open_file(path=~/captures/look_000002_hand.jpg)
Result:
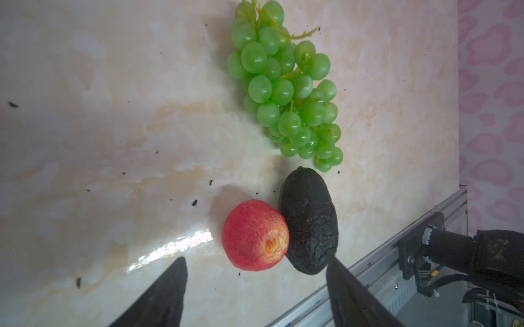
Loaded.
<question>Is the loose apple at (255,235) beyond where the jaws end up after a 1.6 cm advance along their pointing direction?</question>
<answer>Yes</answer>
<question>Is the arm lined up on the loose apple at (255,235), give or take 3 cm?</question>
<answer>Yes</answer>
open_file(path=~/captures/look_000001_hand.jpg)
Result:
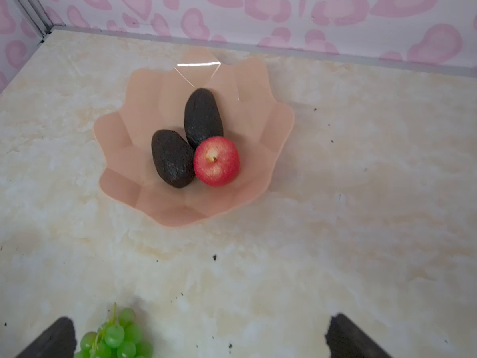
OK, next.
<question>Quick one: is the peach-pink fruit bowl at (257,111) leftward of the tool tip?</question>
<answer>No</answer>
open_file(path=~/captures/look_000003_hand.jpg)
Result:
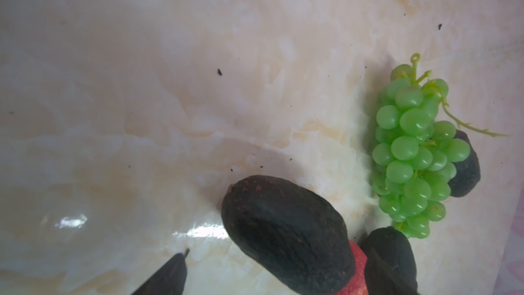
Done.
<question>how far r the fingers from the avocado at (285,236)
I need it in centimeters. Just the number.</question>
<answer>1.5</answer>
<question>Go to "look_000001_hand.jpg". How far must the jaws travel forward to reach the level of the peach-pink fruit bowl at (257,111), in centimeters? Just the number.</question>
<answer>29.3</answer>
